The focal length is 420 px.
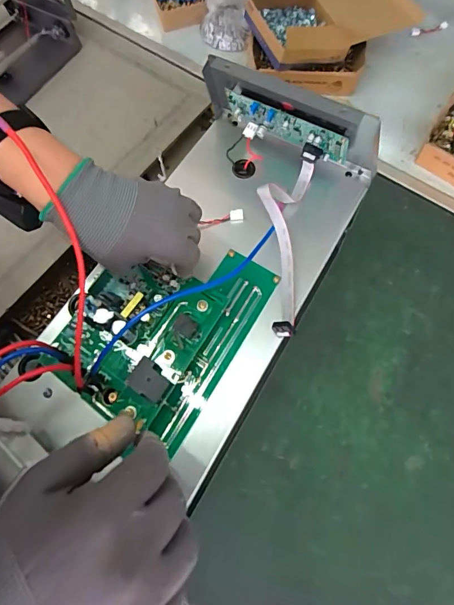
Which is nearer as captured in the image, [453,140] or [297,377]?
[297,377]

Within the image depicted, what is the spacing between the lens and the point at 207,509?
1.829ft

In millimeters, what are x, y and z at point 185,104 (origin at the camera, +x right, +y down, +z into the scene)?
(-80, -383, 718)

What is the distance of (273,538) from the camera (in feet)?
1.814

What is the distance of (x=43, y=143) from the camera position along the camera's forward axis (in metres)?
0.297

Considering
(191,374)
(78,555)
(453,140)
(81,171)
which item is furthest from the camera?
(453,140)

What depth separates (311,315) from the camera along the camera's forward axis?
0.592 m

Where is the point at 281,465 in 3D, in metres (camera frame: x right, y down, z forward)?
(0.061, 0.176, 0.567)

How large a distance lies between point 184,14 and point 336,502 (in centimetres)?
86.3

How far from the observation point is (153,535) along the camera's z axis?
24.2 centimetres

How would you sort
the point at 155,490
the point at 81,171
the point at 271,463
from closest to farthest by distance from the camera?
the point at 155,490 < the point at 81,171 < the point at 271,463

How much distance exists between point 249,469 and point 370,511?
0.460 feet

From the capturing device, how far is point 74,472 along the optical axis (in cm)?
26.0

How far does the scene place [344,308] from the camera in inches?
23.89

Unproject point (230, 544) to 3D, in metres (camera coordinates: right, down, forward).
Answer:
(0.000, 0.251, 0.552)

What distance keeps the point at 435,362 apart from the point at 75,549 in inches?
19.71

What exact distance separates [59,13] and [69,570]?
897 millimetres

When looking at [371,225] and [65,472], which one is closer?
[65,472]

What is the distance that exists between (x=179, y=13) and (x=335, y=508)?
87.6 centimetres

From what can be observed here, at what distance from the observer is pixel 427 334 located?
1.968 feet

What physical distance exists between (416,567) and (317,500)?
11.1 cm

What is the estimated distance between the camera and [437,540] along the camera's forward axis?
548 mm
